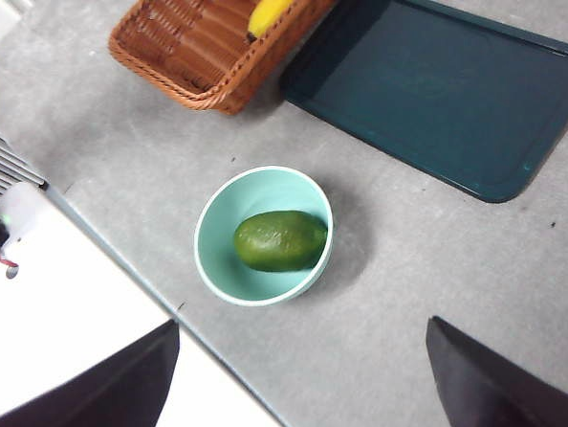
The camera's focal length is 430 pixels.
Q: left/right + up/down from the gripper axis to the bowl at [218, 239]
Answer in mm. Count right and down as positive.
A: [-75, 75]
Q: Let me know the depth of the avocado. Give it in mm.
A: 346
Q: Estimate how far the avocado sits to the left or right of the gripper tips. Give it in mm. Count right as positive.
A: -19
